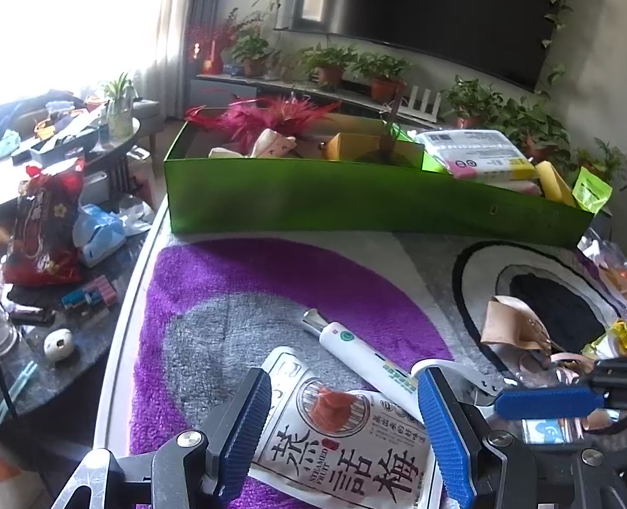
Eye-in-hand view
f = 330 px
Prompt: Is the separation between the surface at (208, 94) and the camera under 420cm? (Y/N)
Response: Y

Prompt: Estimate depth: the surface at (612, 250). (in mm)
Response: Approximately 1012mm.

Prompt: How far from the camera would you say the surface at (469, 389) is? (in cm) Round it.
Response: Roughly 17cm from the viewpoint.

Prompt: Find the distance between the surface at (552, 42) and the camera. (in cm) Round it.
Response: 105cm.

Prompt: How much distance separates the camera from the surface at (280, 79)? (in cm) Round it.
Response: It's about 192cm away.

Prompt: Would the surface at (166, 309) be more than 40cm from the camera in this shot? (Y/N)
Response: N

